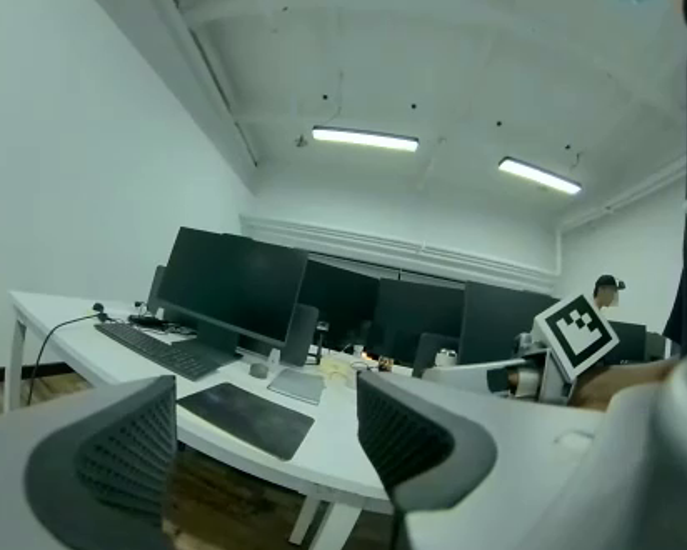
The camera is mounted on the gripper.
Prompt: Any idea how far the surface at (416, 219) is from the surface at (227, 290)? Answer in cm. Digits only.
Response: 357.6

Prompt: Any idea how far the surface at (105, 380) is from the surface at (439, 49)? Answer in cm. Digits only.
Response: 337.0

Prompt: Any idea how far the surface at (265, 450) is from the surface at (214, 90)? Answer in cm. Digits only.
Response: 346.0

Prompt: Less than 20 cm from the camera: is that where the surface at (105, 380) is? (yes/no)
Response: no

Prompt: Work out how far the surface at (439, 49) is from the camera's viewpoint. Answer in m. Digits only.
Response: 2.016

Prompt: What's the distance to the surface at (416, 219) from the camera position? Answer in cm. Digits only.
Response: 389.8

